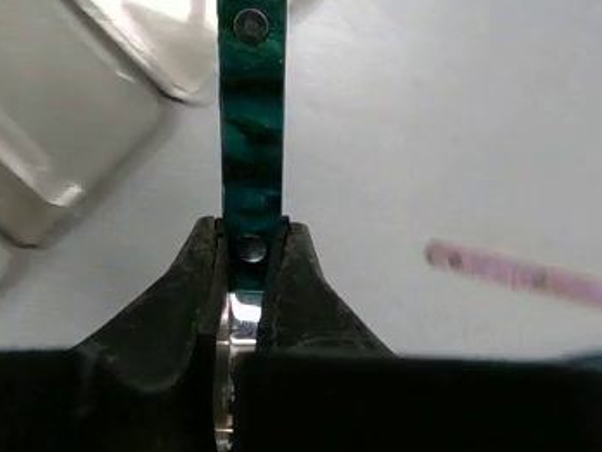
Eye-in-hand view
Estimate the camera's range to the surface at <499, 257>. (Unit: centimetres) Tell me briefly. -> Looking through the camera, the surface at <499, 257> is about 34.6 cm away.
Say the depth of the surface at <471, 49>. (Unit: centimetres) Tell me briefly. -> The distance from the camera to the surface at <471, 49> is 31.6 cm.
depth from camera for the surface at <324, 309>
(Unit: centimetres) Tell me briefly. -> The range from the camera to the surface at <324, 309> is 9.5 cm.
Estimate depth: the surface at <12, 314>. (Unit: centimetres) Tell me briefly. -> The surface at <12, 314> is at a depth of 31.4 cm.
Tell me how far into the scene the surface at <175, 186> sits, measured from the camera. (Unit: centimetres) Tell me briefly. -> From the lens, the surface at <175, 186> is about 31.1 cm away.
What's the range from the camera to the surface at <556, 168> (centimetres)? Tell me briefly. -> The range from the camera to the surface at <556, 168> is 33.9 cm.
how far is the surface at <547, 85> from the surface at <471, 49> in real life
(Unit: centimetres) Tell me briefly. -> The straight-line distance between the surface at <471, 49> and the surface at <547, 85> is 4.3 cm.
